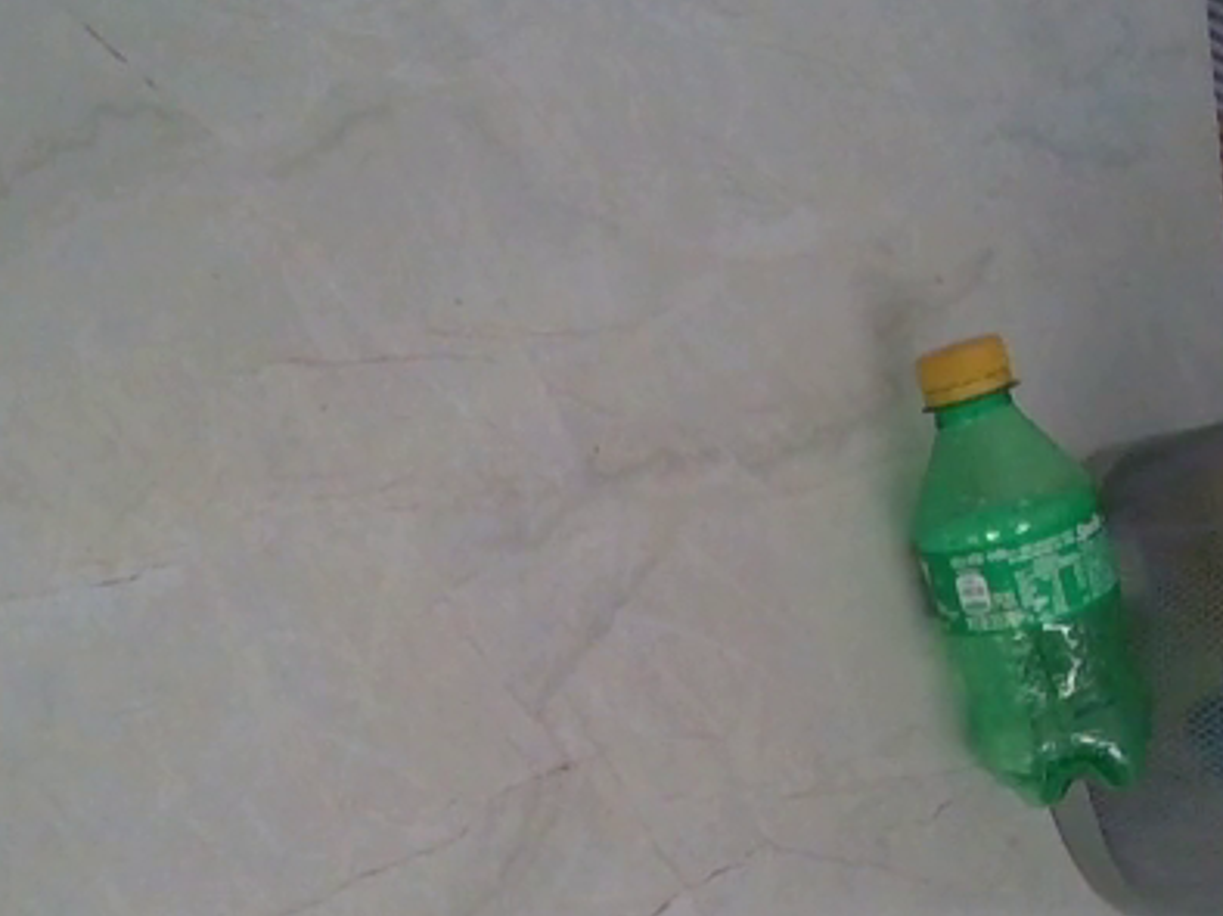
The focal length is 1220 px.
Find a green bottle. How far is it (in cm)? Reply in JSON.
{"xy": [1013, 554], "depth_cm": 39.5}
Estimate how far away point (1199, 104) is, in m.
0.637
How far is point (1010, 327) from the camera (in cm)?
49.4
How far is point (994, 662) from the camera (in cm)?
41.5
